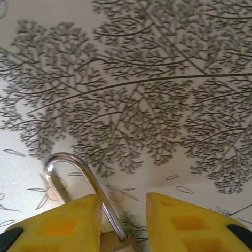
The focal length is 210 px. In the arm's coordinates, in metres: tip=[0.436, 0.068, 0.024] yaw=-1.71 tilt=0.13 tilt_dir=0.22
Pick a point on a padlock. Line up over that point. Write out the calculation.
Padlock: at (88, 177)
Where the gripper would land: (124, 189)
Offset right in the image ≈ -0.017 m
Offset up in the image ≈ 0.008 m
Image right, in the arm's axes = (cos(yaw), sin(yaw)) = (cos(-1.71), sin(-1.71)) = (-0.139, -0.990)
Image up, in the arm's axes = (-sin(yaw), cos(yaw)) = (0.990, -0.139)
Move = offset right · image right + offset up · image up = -0.017 · (-0.139, -0.990) + 0.008 · (0.990, -0.139) = (0.010, 0.016) m
New position = tip + move = (0.436, 0.068) + (0.010, 0.016) = (0.446, 0.084) m
Distance to move = √(0.010² + 0.016²) = 0.019 m
Lined up before the move (within 0.02 m)? 0.019 < 0.02, so yes
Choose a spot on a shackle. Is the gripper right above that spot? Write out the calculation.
Shackle: at (63, 154)
Where the gripper would land: (124, 189)
Offset right in the image ≈ -0.028 m
Offset up in the image ≈ 0.019 m
Image right, in the arm's axes = (cos(yaw), sin(yaw)) = (cos(-1.71), sin(-1.71)) = (-0.139, -0.990)
Image up, in the arm's axes = (-sin(yaw), cos(yaw)) = (0.990, -0.139)
Move = offset right · image right + offset up · image up = -0.028 · (-0.139, -0.990) + 0.019 · (0.990, -0.139) = (0.023, 0.025) m
New position = tip + move = (0.436, 0.068) + (0.023, 0.025) = (0.459, 0.093) m
Distance to move = √(0.023² + 0.025²) = 0.034 m
Lined up (within 0.02 m)? 0.034 ≥ 0.02, so no
